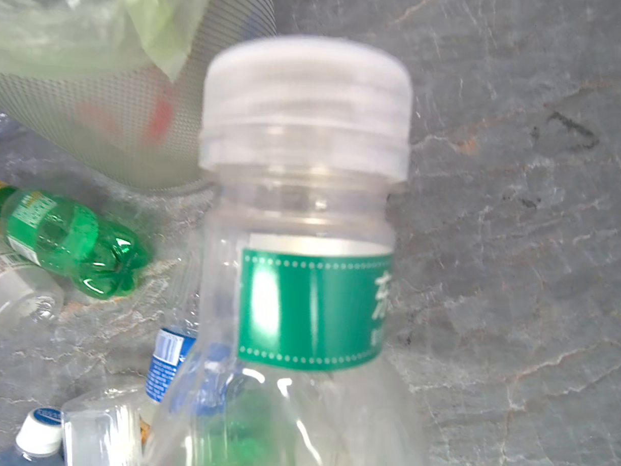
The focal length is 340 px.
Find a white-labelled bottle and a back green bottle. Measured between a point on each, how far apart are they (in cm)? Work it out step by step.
White-labelled bottle: at (13, 294), depth ~ 27.8 cm
Back green bottle: at (81, 245), depth ~ 27.2 cm
Gap across the image ~ 7.0 cm
Depth gap = 27.8 - 27.2 = 0.6 cm
Distance = sqrt(gap across the image**2 + depth gap**2) = sqrt(7.0**2 + 0.6**2) = 7.0 cm
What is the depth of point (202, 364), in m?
0.069
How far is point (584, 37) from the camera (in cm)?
29.0
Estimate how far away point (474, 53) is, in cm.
30.3
